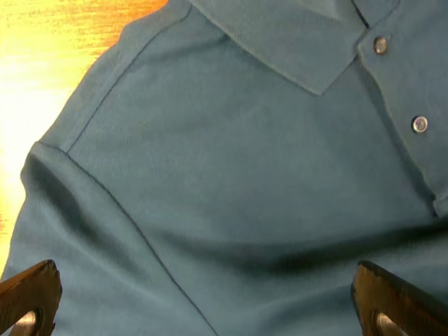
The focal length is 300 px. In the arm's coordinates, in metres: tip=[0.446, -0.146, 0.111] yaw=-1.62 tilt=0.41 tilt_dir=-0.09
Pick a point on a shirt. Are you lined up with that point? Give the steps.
Shirt: pixel (240, 167)
Going straight down, the gripper lands at: (203, 211)
Gap right in the image ≈ 0.024 m
Gap up in the image ≈ 0.030 m
Image right, in the arm's axes = (cos(yaw), sin(yaw)) = (cos(-1.62), sin(-1.62)) = (-0.049, -0.999)
Image up, in the arm's axes = (-sin(yaw), cos(yaw)) = (0.999, -0.049)
Move = gap right × image right + gap up × image up = 0.024 × (-0.049, -0.999) + 0.030 × (0.999, -0.049) = (0.029, -0.025) m
Goal = tip + move = (0.446, -0.146) + (0.029, -0.025) = (0.475, -0.171) m
Distance to move = √(0.029² + (-0.025)²) = 0.038 m
Lined up (within 0.02 m)? 0.038 ≥ 0.02, so no
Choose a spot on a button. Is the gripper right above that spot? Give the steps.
Button: pixel (420, 121)
Going straight down, the gripper lands at: (203, 211)
Gap right in the image ≈ 0.133 m
Gap up in the image ≈ 0.060 m
Image right, in the arm's axes = (cos(yaw), sin(yaw)) = (cos(-1.62), sin(-1.62)) = (-0.049, -0.999)
Image up, in the arm's axes = (-sin(yaw), cos(yaw)) = (0.999, -0.049)
Move = gap right × image right + gap up × image up = 0.133 × (-0.049, -0.999) + 0.060 × (0.999, -0.049) = (0.053, -0.136) m
Goal = tip + move = (0.446, -0.146) + (0.053, -0.136) = (0.499, -0.282) m
Distance to move = √(0.053² + (-0.136)²) = 0.146 m
Lined up (within 0.02 m)? 0.146 ≥ 0.02, so no
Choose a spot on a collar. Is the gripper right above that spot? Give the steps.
Collar: pixel (300, 34)
Going straight down, the gripper lands at: (203, 211)
Gap right in the image ≈ 0.058 m
Gap up in the image ≈ 0.113 m
Image right, in the arm's axes = (cos(yaw), sin(yaw)) = (cos(-1.62), sin(-1.62)) = (-0.049, -0.999)
Image up, in the arm's axes = (-sin(yaw), cos(yaw)) = (0.999, -0.049)
Move = gap right × image right + gap up × image up = 0.058 × (-0.049, -0.999) + 0.113 × (0.999, -0.049) = (0.110, -0.063) m
Goal = tip + move = (0.446, -0.146) + (0.110, -0.063) = (0.556, -0.209) m
Distance to move = √(0.110² + (-0.063)²) = 0.127 m
Lined up (within 0.02 m)? 0.127 ≥ 0.02, so no
